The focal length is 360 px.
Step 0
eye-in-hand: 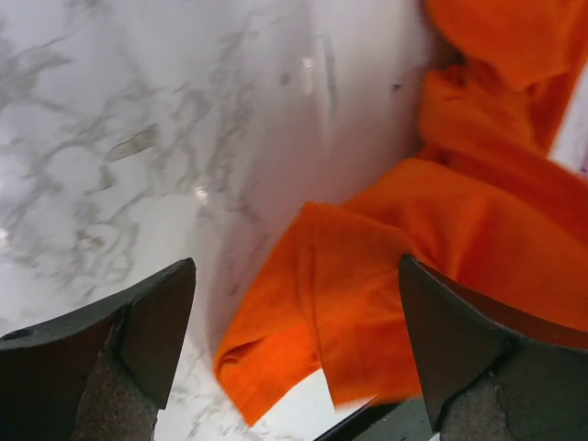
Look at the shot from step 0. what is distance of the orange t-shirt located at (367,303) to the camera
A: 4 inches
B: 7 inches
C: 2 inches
B
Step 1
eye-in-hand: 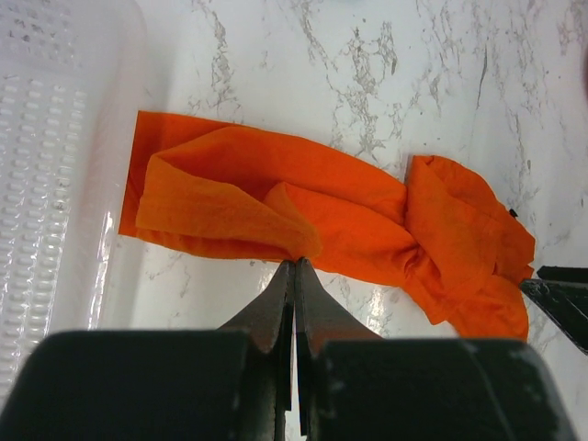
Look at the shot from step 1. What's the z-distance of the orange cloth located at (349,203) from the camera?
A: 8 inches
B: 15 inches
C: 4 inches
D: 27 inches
B
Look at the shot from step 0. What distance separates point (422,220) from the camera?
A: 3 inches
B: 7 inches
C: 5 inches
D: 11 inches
B
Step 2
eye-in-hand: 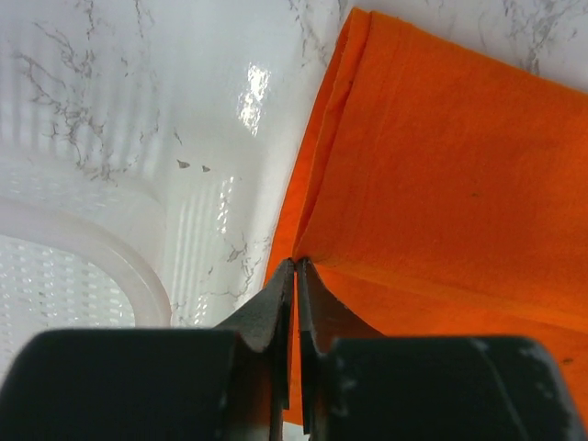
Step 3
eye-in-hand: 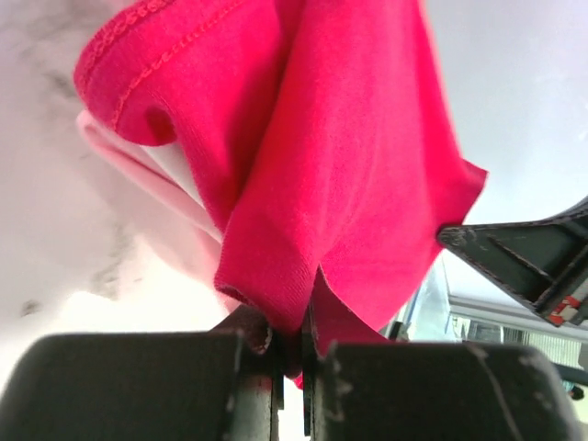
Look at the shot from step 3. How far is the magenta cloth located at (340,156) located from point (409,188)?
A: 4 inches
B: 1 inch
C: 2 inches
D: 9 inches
A
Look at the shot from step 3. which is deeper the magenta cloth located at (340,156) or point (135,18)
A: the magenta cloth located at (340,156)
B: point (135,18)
A
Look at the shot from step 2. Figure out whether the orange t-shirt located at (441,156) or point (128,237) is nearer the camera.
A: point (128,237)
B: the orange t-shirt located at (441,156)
B
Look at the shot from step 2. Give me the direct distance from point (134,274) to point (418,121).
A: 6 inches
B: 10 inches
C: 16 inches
A
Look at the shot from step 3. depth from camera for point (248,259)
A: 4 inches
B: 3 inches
A
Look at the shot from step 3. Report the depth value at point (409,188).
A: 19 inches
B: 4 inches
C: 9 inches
C
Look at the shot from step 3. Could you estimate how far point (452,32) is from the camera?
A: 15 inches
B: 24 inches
A
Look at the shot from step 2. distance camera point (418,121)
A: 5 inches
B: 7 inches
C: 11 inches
B
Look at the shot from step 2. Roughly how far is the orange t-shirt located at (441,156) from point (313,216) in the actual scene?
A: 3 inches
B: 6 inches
A
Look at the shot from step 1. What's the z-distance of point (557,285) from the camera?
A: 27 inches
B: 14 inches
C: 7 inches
B
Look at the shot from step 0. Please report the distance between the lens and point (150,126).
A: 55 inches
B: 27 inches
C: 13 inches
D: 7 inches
D
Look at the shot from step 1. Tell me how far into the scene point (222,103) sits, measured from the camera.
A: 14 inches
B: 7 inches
A
